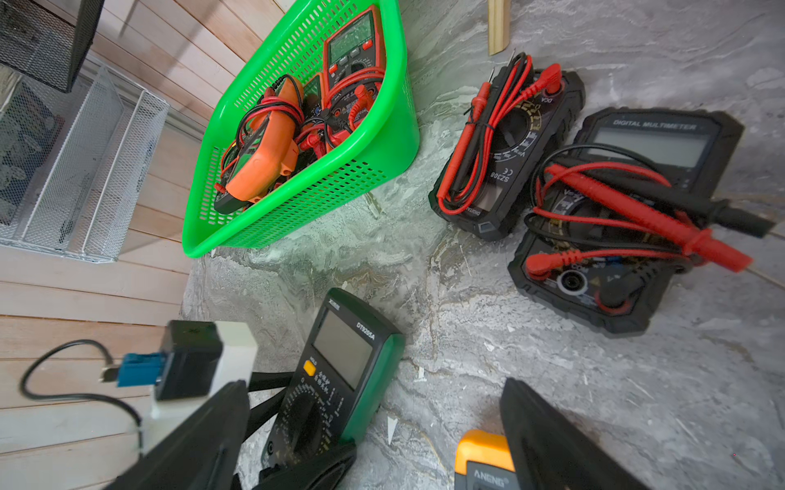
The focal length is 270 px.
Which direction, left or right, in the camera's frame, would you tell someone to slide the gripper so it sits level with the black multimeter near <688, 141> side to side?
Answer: right
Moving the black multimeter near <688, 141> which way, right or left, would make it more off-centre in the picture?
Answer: right
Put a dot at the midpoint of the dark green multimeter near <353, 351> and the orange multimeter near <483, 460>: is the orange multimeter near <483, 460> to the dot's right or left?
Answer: right
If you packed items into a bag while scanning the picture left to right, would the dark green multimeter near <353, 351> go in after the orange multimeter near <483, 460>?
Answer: no
